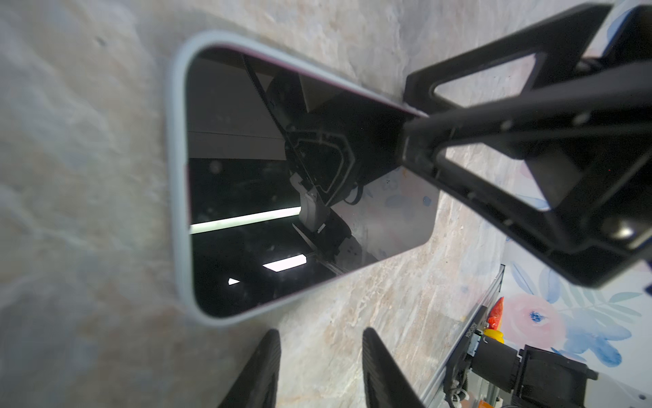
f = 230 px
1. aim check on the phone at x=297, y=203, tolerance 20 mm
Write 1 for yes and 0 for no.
0
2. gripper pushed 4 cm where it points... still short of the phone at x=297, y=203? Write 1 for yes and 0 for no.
0
